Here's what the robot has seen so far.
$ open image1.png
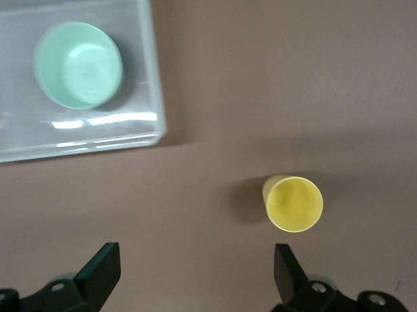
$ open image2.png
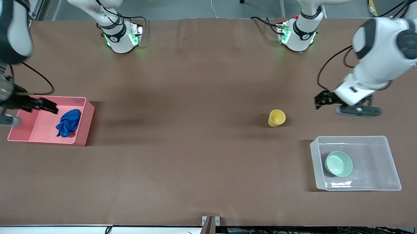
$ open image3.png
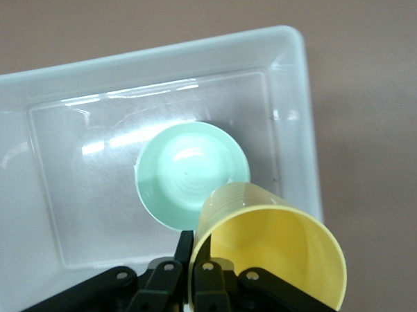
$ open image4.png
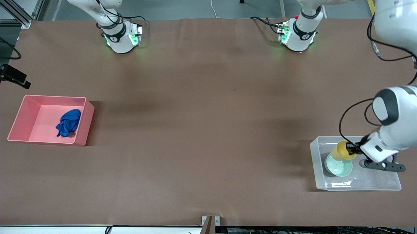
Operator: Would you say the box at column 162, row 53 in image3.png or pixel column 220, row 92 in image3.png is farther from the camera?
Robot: pixel column 220, row 92 in image3.png
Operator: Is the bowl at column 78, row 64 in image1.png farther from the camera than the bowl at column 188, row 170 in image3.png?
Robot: Yes
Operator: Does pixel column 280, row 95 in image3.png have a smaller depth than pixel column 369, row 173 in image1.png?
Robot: Yes
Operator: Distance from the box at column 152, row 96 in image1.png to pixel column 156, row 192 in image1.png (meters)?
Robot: 0.153
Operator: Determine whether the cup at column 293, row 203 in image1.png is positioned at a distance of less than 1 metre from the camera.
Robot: Yes
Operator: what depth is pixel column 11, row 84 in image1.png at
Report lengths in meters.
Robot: 0.418
